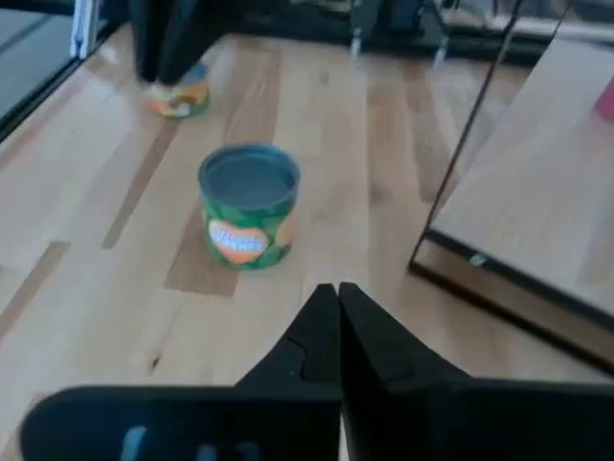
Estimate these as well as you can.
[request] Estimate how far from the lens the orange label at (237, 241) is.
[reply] approximately 25.7 cm
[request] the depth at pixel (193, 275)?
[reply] approximately 27.3 cm
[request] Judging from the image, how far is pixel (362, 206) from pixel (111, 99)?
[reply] approximately 28.4 cm
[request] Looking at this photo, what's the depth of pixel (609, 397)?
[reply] approximately 3.5 cm
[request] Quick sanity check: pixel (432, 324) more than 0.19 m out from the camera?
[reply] yes
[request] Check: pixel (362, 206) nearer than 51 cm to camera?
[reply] yes
